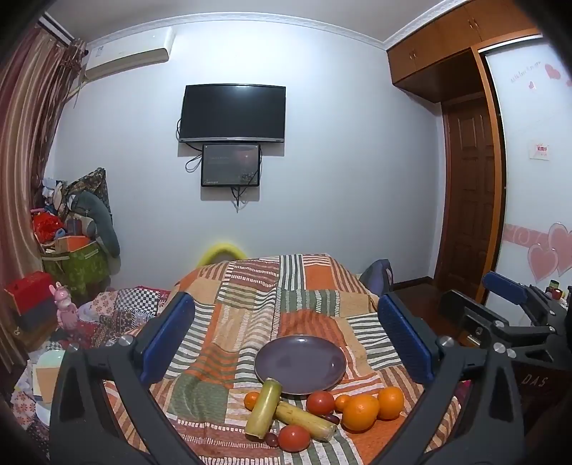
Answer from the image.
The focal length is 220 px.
proximity winner point column 279, row 62 vs point column 306, row 264: point column 306, row 264
camera range to point column 449, row 168 (m): 1.73
distance from camera to point column 321, row 239 (m): 1.68
depth of point column 371, row 93 (m): 1.54
nearest to cam (point column 365, row 185|point column 174, row 360): point column 174, row 360
